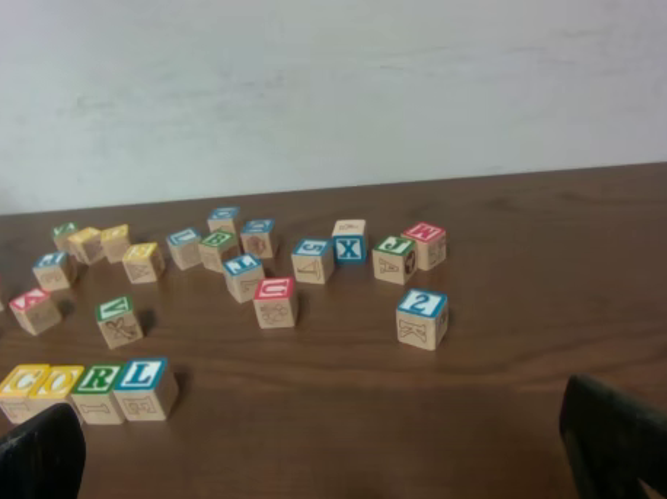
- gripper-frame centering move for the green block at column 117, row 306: left: 16.2 cm and down: 13.1 cm
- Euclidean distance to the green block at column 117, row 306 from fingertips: 34.5 cm
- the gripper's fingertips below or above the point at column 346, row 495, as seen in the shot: above
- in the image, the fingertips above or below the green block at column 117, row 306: below
